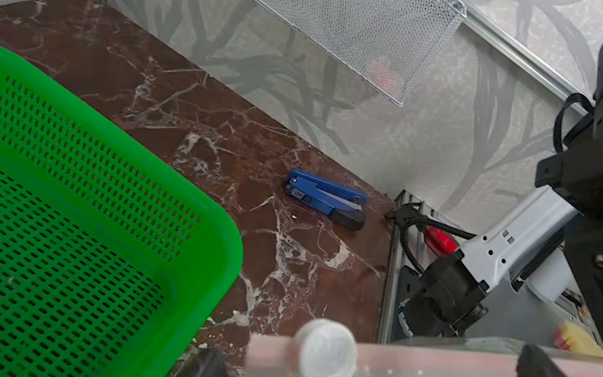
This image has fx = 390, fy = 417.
Is the spot at (126, 209) further back in the scene than the spot at (393, 259)? Answer: no
Is the spot at (428, 82) further back in the scene than the spot at (271, 276)? Answer: yes
How far back from the lens is the spot at (427, 62)? In meters, please. Answer: 0.663 m
Distance of the spot at (337, 255) from the lens? In meters, please. Answer: 0.639 m
Estimate depth: the spot at (100, 83). In meters, please. Answer: 0.647 m
what's the real distance the spot at (126, 209) to the spot at (428, 82)
In meters, please. Answer: 0.541 m
